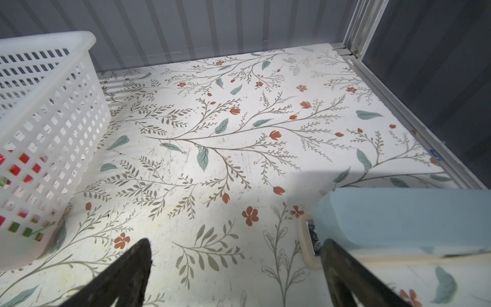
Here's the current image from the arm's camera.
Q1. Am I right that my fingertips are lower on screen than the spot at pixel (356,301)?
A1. No

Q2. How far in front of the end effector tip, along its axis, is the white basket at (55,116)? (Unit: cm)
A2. Around 10.0 cm

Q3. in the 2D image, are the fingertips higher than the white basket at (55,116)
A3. No

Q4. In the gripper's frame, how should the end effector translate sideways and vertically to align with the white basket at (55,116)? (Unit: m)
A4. 0.180 m to the left, then 0.040 m up

